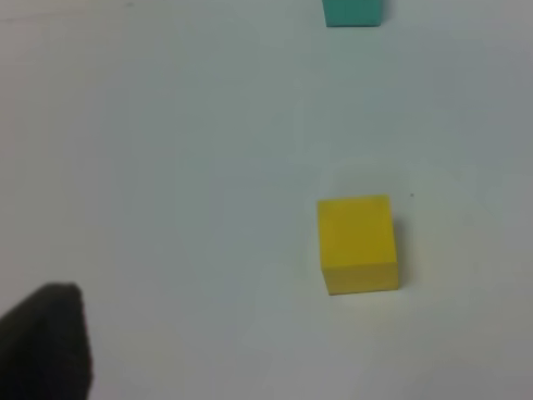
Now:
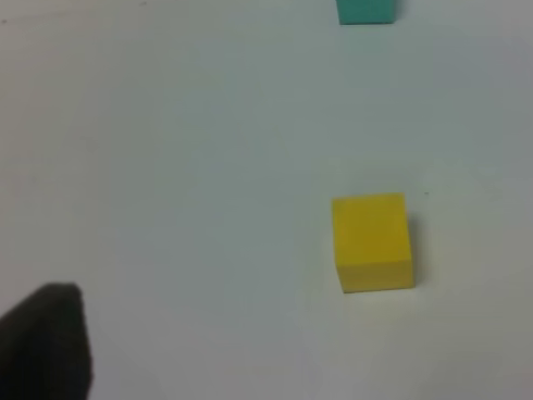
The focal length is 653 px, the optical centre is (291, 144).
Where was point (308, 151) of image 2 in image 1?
[294, 153]
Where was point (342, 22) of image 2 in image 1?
[328, 24]
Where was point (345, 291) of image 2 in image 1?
[330, 293]
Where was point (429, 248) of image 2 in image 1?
[414, 250]
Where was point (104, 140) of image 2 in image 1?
[90, 142]
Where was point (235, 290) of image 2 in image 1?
[221, 293]
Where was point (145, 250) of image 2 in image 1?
[130, 253]
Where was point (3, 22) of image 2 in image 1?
out of view
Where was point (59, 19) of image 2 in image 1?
[44, 20]
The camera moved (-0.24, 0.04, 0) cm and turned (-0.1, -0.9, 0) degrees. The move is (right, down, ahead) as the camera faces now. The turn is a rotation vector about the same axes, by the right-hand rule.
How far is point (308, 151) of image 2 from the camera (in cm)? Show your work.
Same point in image 1: (294, 153)
Lens distortion: small
Corrected for the turn = (294, 153) rotated by (0.1, 0.9, 0) degrees = (304, 152)
Parallax in x = 304 − 308 = -4 px, too small to triangulate
Estimated depth ≈ 44.0 cm
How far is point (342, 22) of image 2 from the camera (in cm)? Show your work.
Same point in image 1: (328, 24)
Lens distortion: small
Corrected for the turn = (328, 24) rotated by (0.1, 0.9, 0) degrees = (338, 23)
Parallax in x = 338 − 342 = -4 px, too small to triangulate
Estimated depth ≈ 50.2 cm
